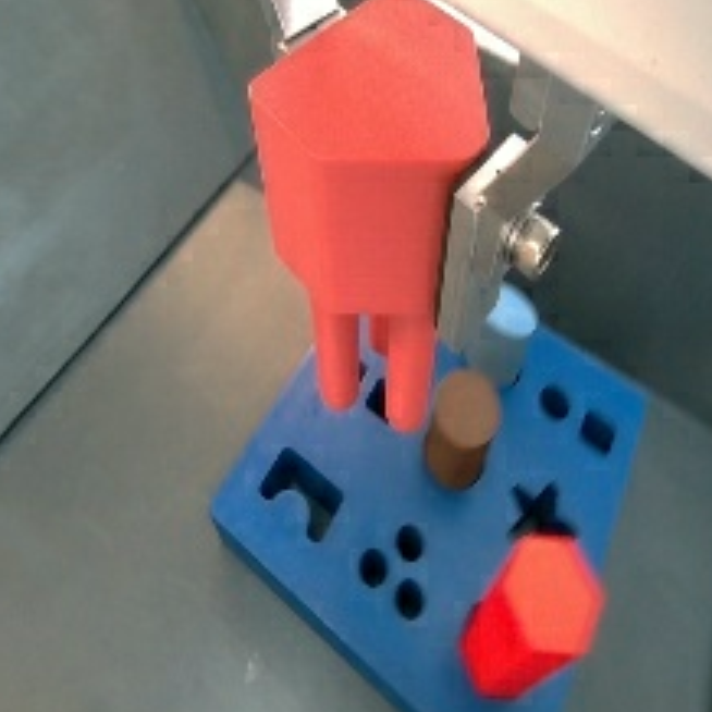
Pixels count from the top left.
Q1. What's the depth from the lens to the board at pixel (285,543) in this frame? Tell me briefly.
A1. Roughly 328 millimeters from the viewpoint.

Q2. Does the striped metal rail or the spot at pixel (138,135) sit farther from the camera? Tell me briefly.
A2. I don't see a striped metal rail.

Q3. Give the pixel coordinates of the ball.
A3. I don't see a ball.

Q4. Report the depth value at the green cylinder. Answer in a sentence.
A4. I don't see the green cylinder anywhere in the frame.

